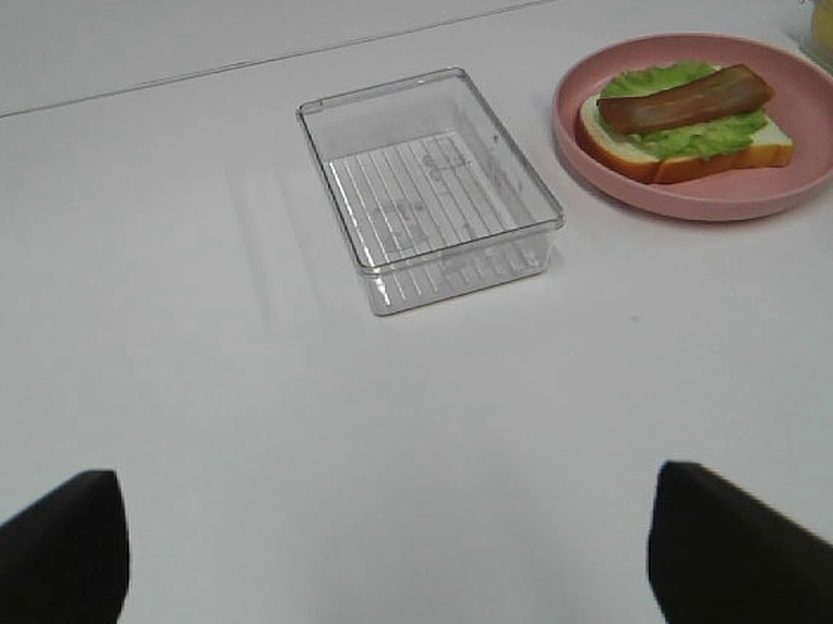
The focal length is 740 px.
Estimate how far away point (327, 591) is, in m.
0.36
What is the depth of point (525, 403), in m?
0.42
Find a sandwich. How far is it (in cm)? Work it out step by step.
Location: (683, 120)
Endpoints: (578, 138), (763, 109)
Size in pixels = sqrt((763 - 578)^2 + (138 - 109)^2) = 187 px
Physical size ≈ 13.3 cm
Distance from the camera = focal length * physical size / size in pixels = 740 * 13.3 / 187 = 52.6 cm
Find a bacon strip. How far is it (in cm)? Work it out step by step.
Location: (734, 90)
Endpoints: (606, 121), (765, 82)
Size in pixels = sqrt((765 - 606)^2 + (121 - 82)^2) = 164 px
Physical size ≈ 12.2 cm
Distance from the camera = focal length * physical size / size in pixels = 740 * 12.2 / 164 = 55.0 cm
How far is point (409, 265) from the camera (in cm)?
43.9
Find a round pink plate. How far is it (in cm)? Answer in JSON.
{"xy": [811, 108], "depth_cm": 55.9}
